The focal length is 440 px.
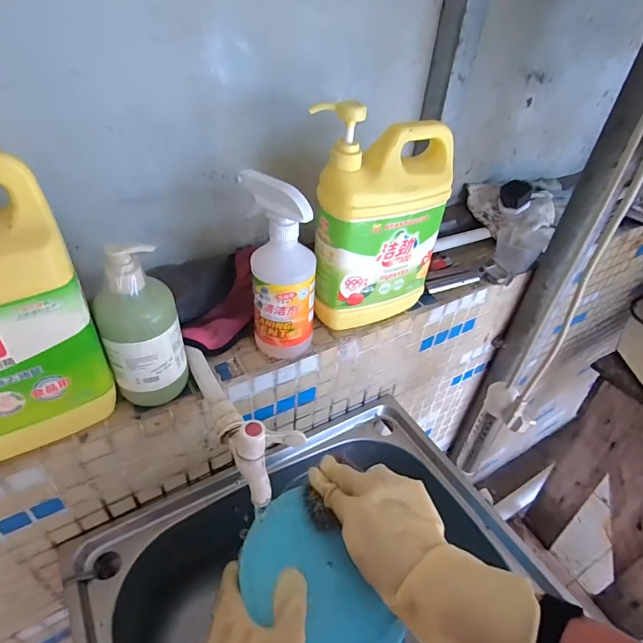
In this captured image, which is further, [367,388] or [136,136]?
[367,388]

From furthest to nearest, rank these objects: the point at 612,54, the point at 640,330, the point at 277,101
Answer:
the point at 640,330 > the point at 612,54 > the point at 277,101

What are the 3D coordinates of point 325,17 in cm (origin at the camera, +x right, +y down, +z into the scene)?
(0.4, -33.5, 48.1)

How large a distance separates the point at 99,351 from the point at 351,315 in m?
0.290

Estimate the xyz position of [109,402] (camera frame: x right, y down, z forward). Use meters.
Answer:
(-0.223, 0.084, 0.458)

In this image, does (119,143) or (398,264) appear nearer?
(119,143)

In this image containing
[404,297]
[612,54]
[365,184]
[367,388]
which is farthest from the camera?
[612,54]

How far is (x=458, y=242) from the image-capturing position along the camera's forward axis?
765mm

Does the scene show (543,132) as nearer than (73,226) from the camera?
No

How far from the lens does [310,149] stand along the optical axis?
0.572 meters

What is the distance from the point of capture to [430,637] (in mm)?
344

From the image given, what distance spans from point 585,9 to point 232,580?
3.063ft

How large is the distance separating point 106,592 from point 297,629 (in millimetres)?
252

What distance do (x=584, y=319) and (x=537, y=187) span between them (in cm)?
38.8

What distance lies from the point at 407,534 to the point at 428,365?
1.308ft

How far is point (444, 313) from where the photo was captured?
0.674 metres

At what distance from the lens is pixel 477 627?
1.080 feet

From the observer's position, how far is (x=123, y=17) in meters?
0.408

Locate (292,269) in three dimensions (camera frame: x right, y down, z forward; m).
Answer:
(-0.031, -0.056, 0.469)

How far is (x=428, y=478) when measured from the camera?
640mm

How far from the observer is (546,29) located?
0.673 metres

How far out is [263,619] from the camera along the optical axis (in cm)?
40.1

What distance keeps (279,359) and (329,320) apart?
8.2cm
